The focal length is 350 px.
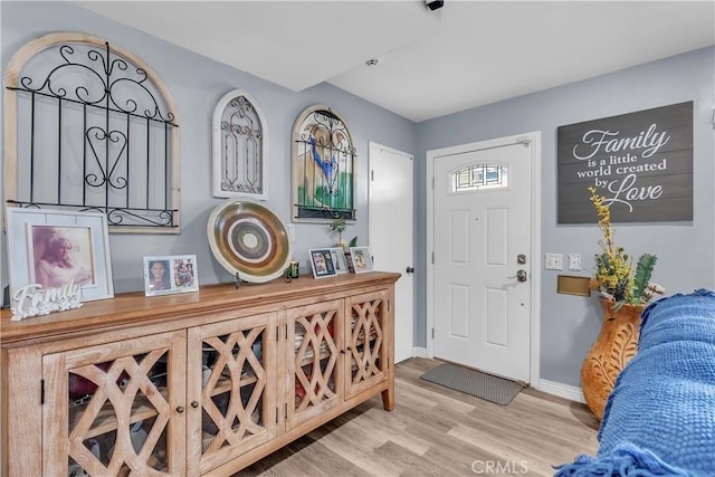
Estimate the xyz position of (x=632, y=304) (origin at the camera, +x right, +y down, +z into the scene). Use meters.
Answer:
(1.72, 0.41, 2.16)

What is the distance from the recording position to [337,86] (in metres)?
2.69

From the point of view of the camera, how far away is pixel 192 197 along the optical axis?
6.20ft

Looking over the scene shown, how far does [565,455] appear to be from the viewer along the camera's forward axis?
194 centimetres

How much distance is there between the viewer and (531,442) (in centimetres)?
206

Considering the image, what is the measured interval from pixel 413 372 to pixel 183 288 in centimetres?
219

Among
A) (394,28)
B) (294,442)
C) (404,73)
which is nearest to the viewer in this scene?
(394,28)

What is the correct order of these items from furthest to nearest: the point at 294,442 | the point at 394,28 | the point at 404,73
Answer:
the point at 404,73, the point at 294,442, the point at 394,28

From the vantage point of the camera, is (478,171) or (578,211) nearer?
(578,211)

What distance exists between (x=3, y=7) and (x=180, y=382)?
1.63m

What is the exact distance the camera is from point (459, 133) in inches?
126

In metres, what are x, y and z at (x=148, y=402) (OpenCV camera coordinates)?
(-0.81, 0.64, 1.34)

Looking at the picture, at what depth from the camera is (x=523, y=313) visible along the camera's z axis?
285cm

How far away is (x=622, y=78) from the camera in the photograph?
2.41m

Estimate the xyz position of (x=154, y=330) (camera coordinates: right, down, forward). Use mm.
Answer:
(-777, 351, 1322)

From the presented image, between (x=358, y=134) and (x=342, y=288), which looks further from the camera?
(x=358, y=134)

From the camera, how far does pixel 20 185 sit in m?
1.38

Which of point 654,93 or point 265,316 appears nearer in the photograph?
point 265,316

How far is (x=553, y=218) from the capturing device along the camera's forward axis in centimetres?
270

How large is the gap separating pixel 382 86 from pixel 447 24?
87cm

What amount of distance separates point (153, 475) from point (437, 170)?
299cm

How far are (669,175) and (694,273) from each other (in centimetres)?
63

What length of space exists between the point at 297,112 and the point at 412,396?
2.27 m
